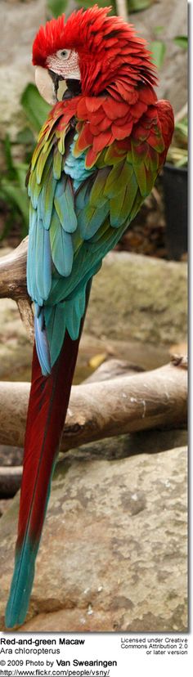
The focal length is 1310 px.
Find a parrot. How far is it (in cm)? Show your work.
Location: (79, 221)
Edge pixels: (15, 623), (109, 10)
Size in pixels = √((109 − 15)² + (623 − 10)²) = 620 px
Real size ≈ 85.0 cm
Distance = focal length × real size ÷ size in pixels = 1310 × 85.0 ÷ 620 = 179.6 cm
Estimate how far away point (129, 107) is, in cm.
180.1
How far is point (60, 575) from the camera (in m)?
2.121
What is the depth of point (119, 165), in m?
1.793
